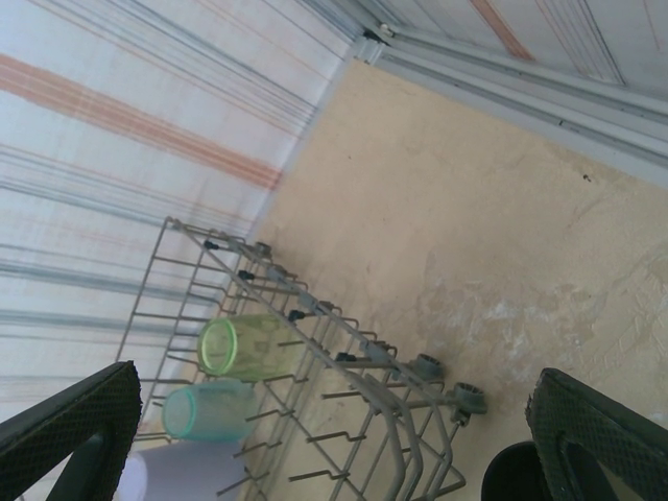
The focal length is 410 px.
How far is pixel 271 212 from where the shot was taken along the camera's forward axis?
0.684 metres

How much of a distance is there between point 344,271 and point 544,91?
30.0 centimetres

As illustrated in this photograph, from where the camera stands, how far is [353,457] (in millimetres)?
445

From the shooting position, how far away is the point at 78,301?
66.1 cm

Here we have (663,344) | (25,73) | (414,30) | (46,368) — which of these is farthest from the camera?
(46,368)

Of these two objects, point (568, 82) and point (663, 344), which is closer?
point (663, 344)

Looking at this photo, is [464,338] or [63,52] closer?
[464,338]

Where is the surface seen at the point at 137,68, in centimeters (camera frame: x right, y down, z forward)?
(-25.0, -23.1, 52.5)

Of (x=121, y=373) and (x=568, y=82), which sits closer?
(x=121, y=373)

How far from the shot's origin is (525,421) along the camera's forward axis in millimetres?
342

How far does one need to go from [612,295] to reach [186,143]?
1.828 ft

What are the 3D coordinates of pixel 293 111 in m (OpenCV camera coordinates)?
(-0.061, -0.221, 0.663)

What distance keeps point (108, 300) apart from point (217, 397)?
31.9 centimetres

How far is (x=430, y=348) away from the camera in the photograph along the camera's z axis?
0.420 m

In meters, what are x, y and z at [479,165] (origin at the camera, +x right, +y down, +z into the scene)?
(0.153, -0.085, 0.424)

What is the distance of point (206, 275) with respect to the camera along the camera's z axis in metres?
0.756

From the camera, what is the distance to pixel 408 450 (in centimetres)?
38.6

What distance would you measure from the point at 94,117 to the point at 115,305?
1.054 feet

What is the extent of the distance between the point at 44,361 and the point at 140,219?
30.6 cm

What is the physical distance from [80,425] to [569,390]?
0.094 meters

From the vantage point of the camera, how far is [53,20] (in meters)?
0.459

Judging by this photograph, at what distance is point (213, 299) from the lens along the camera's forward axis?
30.96 inches

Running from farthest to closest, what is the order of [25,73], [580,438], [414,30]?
[414,30]
[25,73]
[580,438]
